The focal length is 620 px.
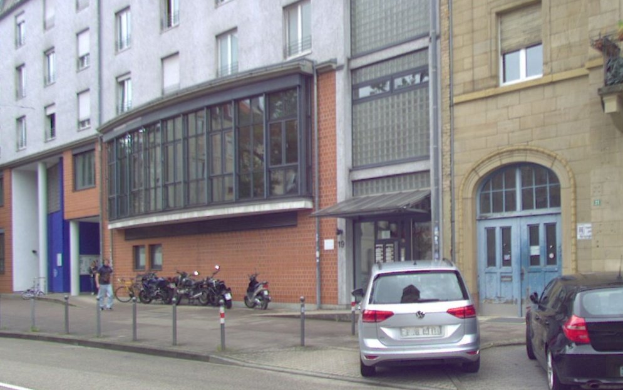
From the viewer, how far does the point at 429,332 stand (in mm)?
8230

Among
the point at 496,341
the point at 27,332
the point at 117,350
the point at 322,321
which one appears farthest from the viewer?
the point at 27,332

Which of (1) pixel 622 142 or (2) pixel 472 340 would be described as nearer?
(2) pixel 472 340

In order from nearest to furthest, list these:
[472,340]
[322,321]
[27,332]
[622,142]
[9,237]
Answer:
[472,340] → [622,142] → [322,321] → [27,332] → [9,237]

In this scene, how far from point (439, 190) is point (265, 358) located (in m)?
7.19

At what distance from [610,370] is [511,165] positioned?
9155mm

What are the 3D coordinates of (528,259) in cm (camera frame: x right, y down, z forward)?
(519, 148, 1449)

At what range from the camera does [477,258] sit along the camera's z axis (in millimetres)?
15371

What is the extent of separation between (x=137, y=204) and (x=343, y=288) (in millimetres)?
10642

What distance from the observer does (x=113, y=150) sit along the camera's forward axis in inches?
1081

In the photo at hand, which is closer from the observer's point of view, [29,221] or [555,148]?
[555,148]

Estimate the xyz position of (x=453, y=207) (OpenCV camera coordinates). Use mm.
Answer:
(3631, 302, 15740)

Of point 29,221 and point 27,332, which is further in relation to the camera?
point 29,221

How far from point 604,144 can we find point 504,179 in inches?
110

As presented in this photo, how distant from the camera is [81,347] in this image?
14.6m

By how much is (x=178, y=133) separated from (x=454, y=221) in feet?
44.2

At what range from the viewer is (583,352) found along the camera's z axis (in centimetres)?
645

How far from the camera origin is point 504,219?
15.0 metres

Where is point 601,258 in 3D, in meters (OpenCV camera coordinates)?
(6.09, 1.26, 12.62)

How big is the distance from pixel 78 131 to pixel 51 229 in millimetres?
6289

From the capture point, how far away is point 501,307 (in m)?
14.9

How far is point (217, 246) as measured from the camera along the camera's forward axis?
2274 centimetres

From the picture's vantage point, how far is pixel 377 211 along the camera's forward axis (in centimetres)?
1567
